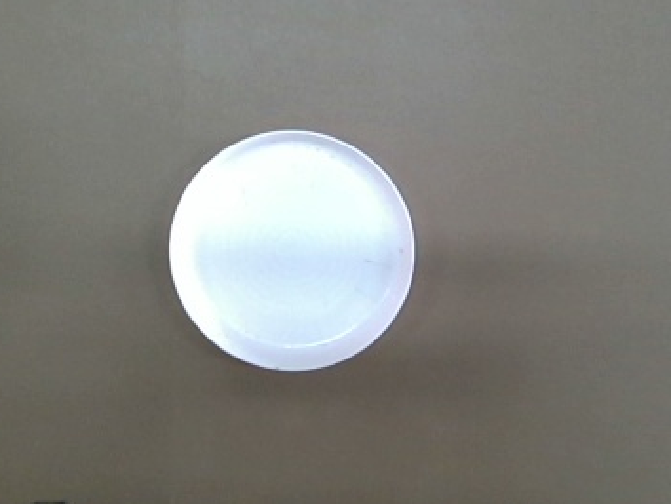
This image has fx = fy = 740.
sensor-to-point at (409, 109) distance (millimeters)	557
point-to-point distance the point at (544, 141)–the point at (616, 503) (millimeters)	313
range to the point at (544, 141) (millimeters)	563
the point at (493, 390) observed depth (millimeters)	598
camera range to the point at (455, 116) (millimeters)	559
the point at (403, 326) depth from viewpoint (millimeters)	588
